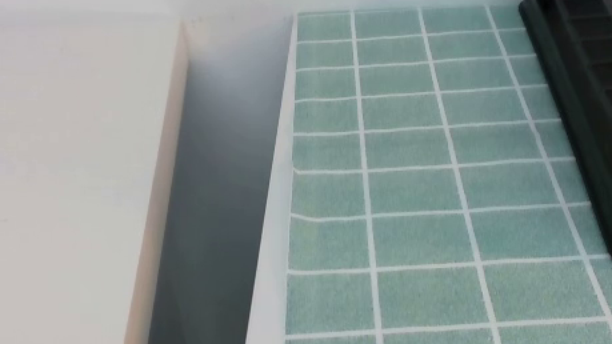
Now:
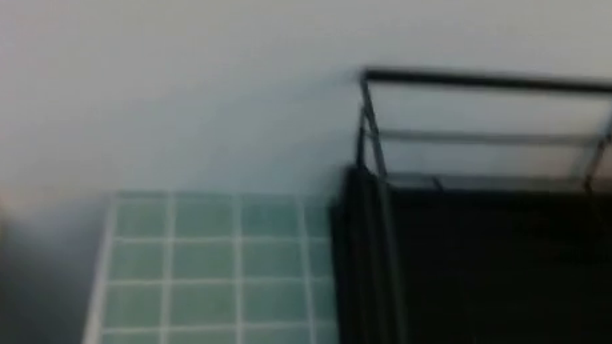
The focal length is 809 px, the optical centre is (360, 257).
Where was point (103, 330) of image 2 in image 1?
[298, 100]
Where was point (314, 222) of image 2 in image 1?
[503, 17]
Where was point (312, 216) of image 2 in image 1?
[501, 13]
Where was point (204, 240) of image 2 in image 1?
[391, 37]
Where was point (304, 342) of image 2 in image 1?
[512, 101]
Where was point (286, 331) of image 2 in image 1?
[489, 94]
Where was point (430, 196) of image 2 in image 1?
out of view
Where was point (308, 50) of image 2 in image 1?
out of view
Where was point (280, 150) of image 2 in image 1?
out of view
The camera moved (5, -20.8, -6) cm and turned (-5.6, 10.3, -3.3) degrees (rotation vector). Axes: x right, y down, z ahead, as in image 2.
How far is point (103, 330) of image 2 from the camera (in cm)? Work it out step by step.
Same point in image 1: (298, 100)
Lens distortion: small
With the camera's turn undone = (298, 100) rotated by (5.6, -10.3, 3.3) degrees = (157, 2)
Shift in y = 2 − 330 = -328 px
Pixels from centre = 2 − 257 = -255 px
Depth = (focal length × move down − pixels from centre × move ahead) / shift = (809 × (-20.8) − (-255) × (-6)) / (-328) = (-16827.2 − 1530) / (-328) = -18357.2 / (-328) = 56.0 cm
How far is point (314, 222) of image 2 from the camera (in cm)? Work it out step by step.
Same point in image 1: (503, 17)
Lens distortion: small
With the camera's turn undone = (503, 17) rotated by (5.6, -10.3, 3.3) degrees = (374, -62)
Shift in y = -62 − 222 = -284 px
Pixels from centre = -62 − 257 = -319 px
Depth = (focal length × move down − pixels from centre × move ahead) / shift = (809 × (-20.8) − (-319) × (-6)) / (-284) = (-16827.2 − 1914) / (-284) = -18741.2 / (-284) = 66.0 cm
